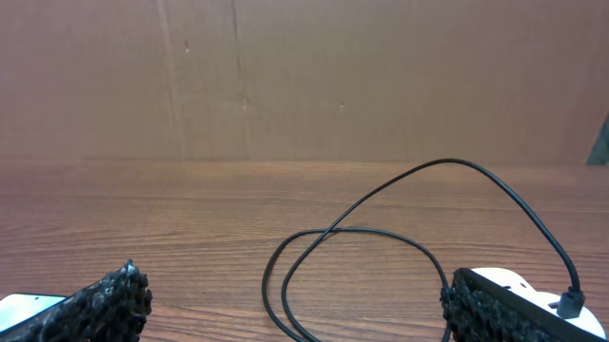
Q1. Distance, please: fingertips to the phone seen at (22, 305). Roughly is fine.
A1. Roughly 37 centimetres.

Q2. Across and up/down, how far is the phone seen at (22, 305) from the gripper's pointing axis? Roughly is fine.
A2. Left 29 centimetres, down 18 centimetres.

